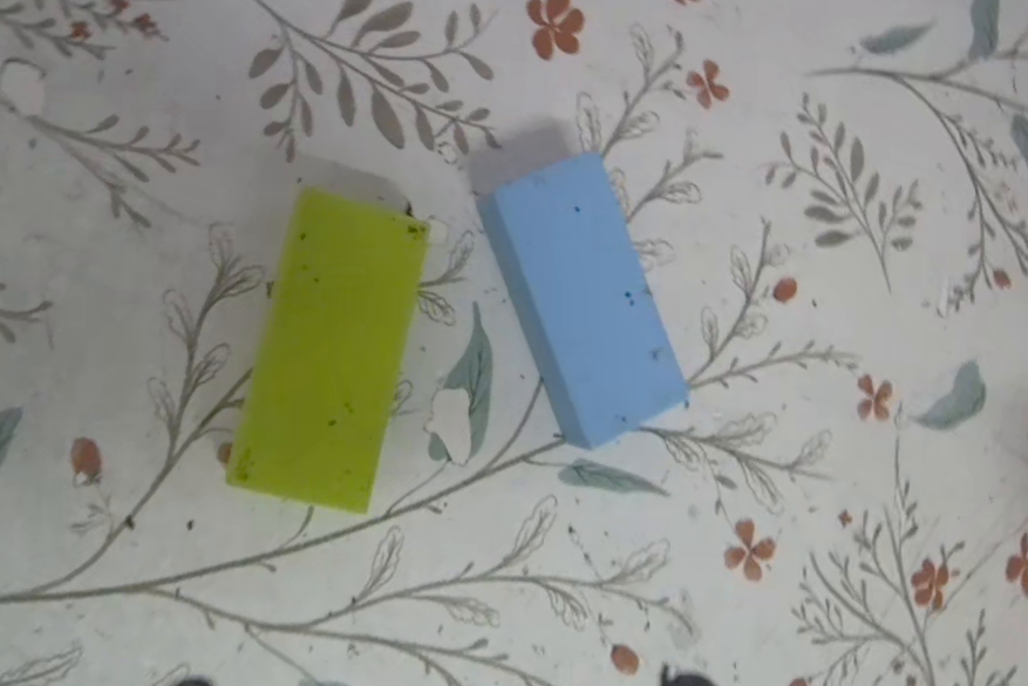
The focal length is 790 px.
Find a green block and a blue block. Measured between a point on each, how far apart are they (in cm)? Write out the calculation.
Green block: pixel (324, 380), depth ≈ 16.7 cm
Blue block: pixel (558, 233), depth ≈ 18.4 cm
Offset in the image plane ≈ 5.9 cm
Depth offset = 18.4 − 16.7 = 1.7 cm
Total distance = √(offset in the image plane² + depth offset²) = √(5.9² + 1.7²) = 6.1 cm
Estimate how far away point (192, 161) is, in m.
0.178
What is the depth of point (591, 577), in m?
0.193
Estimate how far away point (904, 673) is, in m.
0.214
